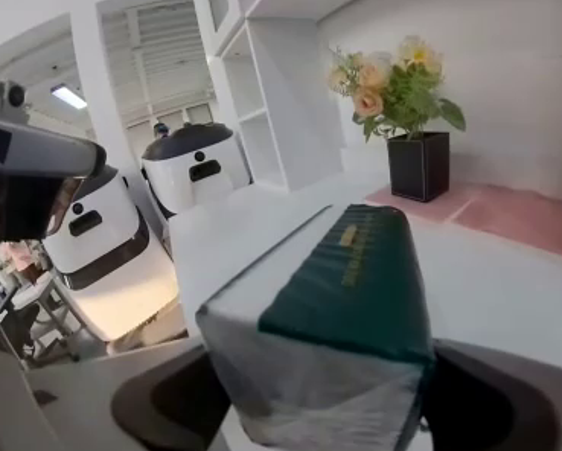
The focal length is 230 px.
1. depth from camera for the spot at <242, 328>
6.3 cm
2. How much distance lies between the spot at <143, 239> and the spot at <270, 214>, point to point?
98.8 cm
3. the camera and the spot at <303, 195> more than 30 cm apart?
Yes
4. Say whether the spot at <180, 143> sits closer to the lens than the spot at <270, 214> does.
No
5. The spot at <143, 239> — depth?
124.6 cm
6. Identify the one closer to the camera: the spot at <472, 270> or the spot at <453, 40>.
The spot at <472, 270>
